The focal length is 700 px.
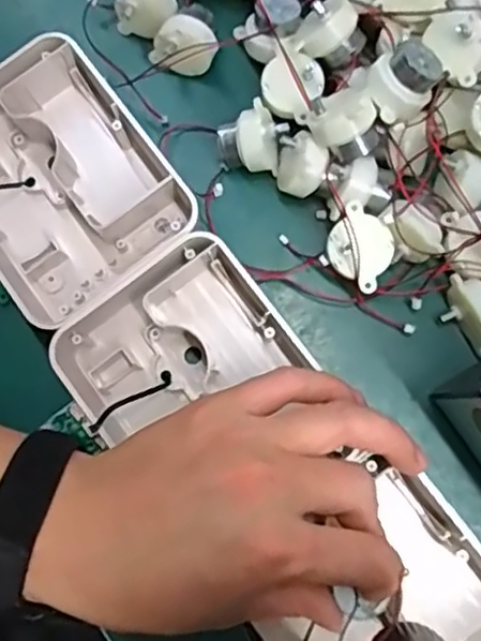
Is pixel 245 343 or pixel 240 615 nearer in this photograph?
pixel 240 615

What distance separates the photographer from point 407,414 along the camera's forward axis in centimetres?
36.4

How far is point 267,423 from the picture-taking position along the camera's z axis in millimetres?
285

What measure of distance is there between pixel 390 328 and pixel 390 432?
0.08m

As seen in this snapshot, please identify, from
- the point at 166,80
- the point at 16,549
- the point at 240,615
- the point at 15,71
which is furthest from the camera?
the point at 166,80

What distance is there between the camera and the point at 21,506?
268 mm

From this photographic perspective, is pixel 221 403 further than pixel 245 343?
No

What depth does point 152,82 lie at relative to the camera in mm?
396

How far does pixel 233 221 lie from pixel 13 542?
19.9 cm

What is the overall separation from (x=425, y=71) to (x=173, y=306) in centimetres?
16.7

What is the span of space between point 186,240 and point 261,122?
0.08m

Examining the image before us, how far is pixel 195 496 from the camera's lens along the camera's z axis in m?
0.27

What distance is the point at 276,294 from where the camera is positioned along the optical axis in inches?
14.61

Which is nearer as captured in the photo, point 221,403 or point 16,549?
point 16,549

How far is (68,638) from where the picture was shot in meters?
0.44

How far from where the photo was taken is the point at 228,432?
11.15 inches

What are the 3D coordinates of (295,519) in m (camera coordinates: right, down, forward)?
(0.020, 0.072, 0.261)

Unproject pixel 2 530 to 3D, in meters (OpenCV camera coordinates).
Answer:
(-0.087, 0.076, 0.259)

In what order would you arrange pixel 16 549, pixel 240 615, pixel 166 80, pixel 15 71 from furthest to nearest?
pixel 166 80 > pixel 15 71 > pixel 240 615 > pixel 16 549

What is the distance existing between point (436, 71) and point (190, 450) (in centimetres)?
20.7

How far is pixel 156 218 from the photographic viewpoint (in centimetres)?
36.8

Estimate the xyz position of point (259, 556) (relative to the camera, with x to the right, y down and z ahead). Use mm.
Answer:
(7, 83, 256)

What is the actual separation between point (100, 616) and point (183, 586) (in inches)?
1.38
